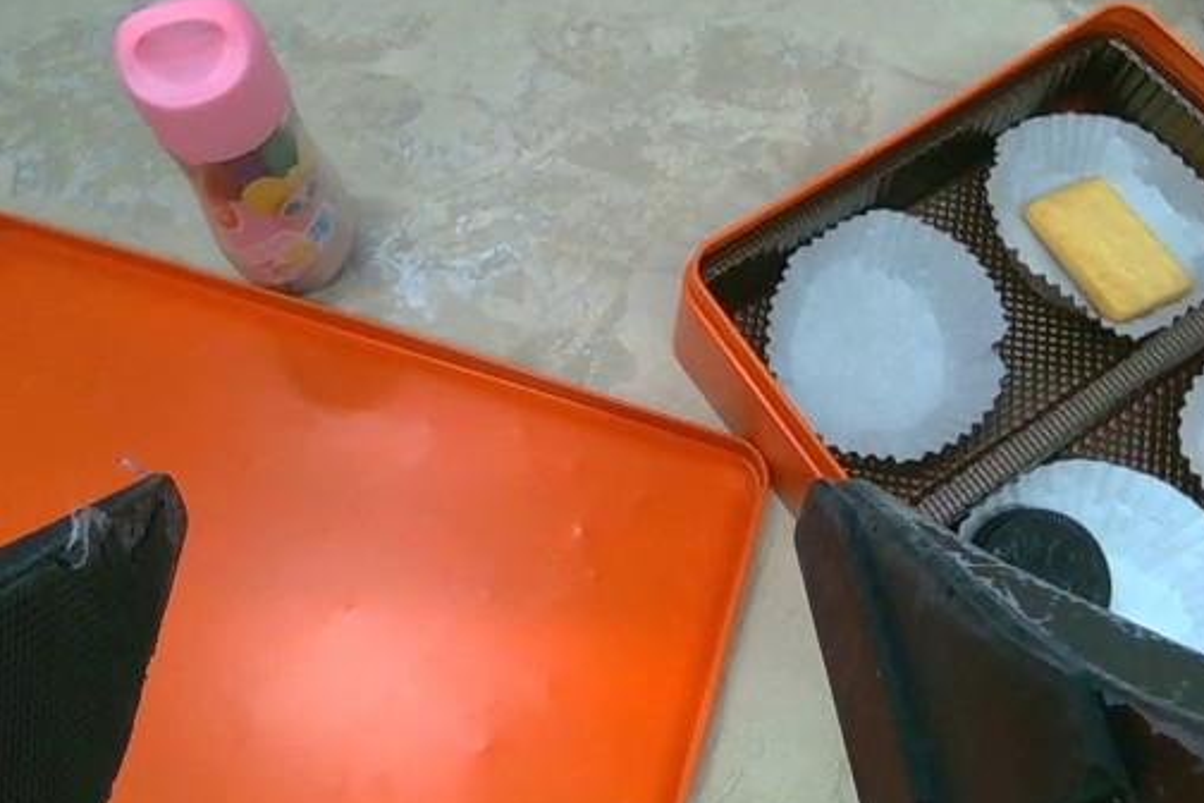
Q: With the gripper opened to 0.9 inches, will the pink-capped bottle located at (197, 65) fit between the fingers? Return JSON.
A: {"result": false}
Q: Find the distance between the pink-capped bottle located at (197, 65) and the orange lid located at (435, 665). (Unit: inches) A rough figure will do. Return JSON.
A: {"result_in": 8}
Q: Which of the orange lid located at (435, 665) and the pink-capped bottle located at (197, 65) is at the front, depth-wise? Return JSON.
A: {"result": "pink-capped bottle"}
